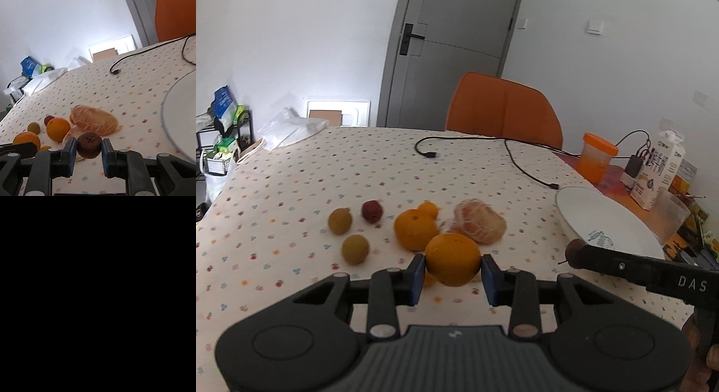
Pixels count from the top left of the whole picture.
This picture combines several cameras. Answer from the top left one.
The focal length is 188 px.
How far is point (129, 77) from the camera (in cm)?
41.7
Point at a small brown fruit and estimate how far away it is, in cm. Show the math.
Location: (89, 145)
Opposite edges: (88, 159), (89, 132)
Size in pixels = √((89 - 88)² + (159 - 132)²) = 27 px
Actual size ≈ 1.9 cm
Depth = focal length × actual size / size in pixels = 188 × 1.9 / 27 = 13.2 cm
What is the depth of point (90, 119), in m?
0.268
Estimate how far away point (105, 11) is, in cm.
164.0
